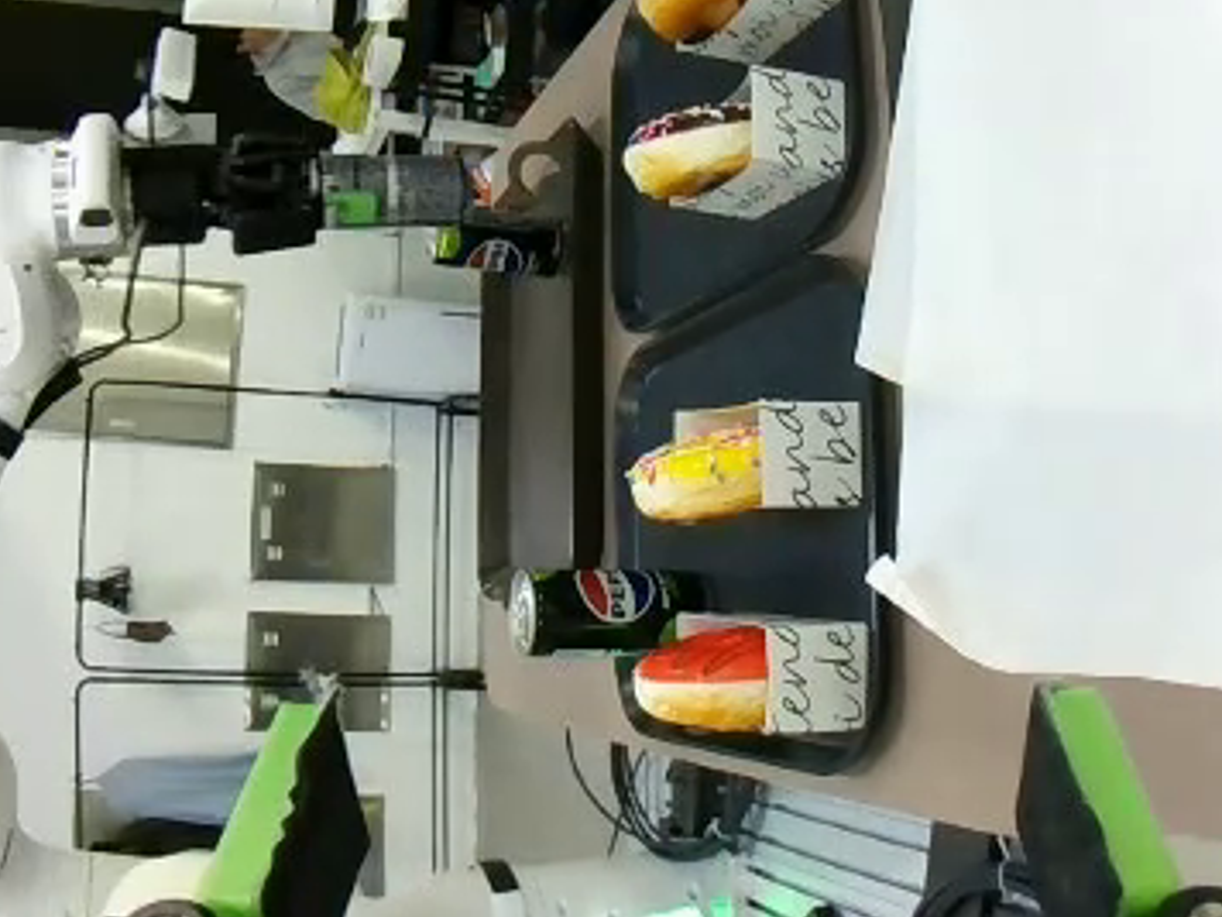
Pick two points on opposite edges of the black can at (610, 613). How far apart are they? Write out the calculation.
Real size ≈ 10.2 cm
Opposite edges: (509, 613), (677, 613)
Size in the image = 677 - 509 = 168 px
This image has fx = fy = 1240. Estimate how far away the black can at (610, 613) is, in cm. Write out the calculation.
Distance = focal length × real size / size in the image = 1240 × 10.2 / 168 = 75.3 cm
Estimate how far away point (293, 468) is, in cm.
419.6
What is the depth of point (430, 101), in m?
3.931
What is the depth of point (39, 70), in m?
4.112
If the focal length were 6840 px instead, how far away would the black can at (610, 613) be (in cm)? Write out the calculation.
Distance = focal length × real size / size in the image = 6840 × 10.2 / 168 = 415.3 cm
